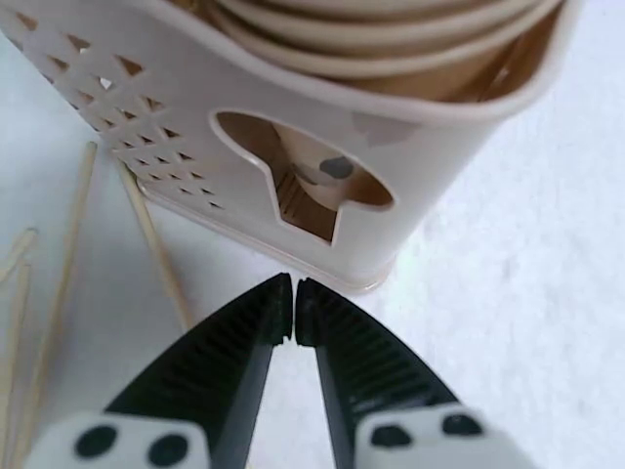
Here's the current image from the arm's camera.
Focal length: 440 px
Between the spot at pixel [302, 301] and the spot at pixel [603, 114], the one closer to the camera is the spot at pixel [302, 301].
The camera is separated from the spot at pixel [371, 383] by 9 cm.
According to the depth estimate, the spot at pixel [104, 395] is 20 cm from the camera.
